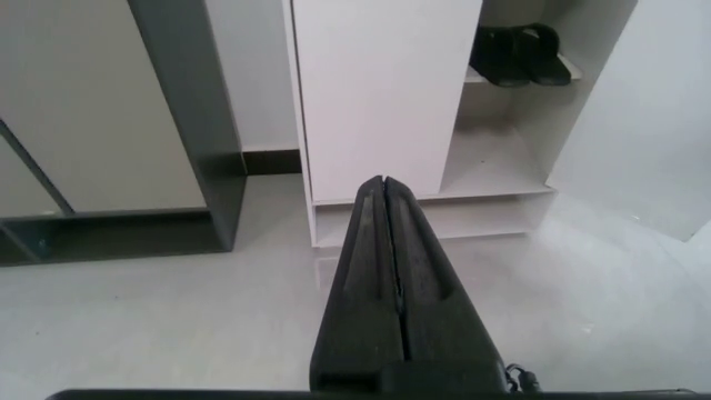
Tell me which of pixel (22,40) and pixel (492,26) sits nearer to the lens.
pixel (22,40)

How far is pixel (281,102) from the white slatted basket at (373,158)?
I'd need a view that shows the white slatted basket, and this one doesn't.

